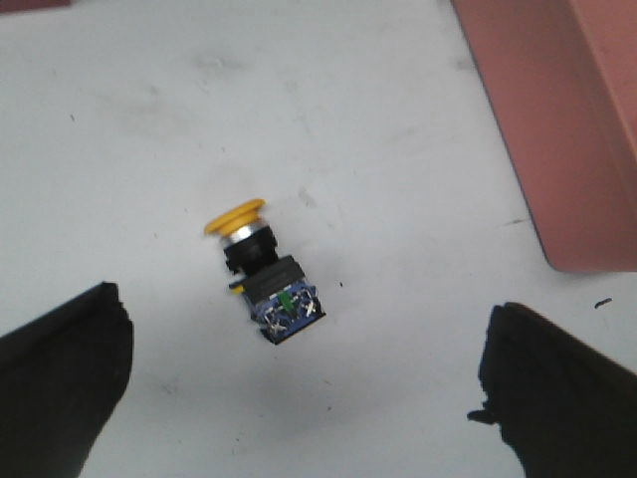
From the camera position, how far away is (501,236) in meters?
0.329

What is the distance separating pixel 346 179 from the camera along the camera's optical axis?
1.026ft

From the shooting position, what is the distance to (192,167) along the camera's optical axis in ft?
0.960

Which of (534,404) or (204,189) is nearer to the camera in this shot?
(534,404)

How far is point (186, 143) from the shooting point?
0.294m

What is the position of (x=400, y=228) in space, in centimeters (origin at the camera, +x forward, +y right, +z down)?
(31.5, 5.2, 0.8)

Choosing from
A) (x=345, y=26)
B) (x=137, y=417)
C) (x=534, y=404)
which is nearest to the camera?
(x=534, y=404)

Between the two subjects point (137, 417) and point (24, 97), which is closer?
point (137, 417)

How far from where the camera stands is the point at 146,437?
258 millimetres

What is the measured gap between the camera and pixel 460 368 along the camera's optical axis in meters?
0.305

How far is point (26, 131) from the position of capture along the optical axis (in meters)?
0.276

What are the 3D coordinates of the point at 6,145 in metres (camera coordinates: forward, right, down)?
(0.272, -0.173, -0.039)

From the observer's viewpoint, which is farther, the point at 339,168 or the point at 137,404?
the point at 339,168

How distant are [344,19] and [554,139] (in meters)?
0.158

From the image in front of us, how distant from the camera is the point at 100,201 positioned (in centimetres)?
27.7

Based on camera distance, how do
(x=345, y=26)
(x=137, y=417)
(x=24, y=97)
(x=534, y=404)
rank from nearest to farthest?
1. (x=534, y=404)
2. (x=137, y=417)
3. (x=24, y=97)
4. (x=345, y=26)

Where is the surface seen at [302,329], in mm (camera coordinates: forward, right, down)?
(263, -9, 60)

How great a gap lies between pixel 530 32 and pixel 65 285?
299 millimetres

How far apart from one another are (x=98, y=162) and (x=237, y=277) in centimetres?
10.3

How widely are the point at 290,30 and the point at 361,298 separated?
0.182 m

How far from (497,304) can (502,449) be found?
0.087 m

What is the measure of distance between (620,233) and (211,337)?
0.229 m

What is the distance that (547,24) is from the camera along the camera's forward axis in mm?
273
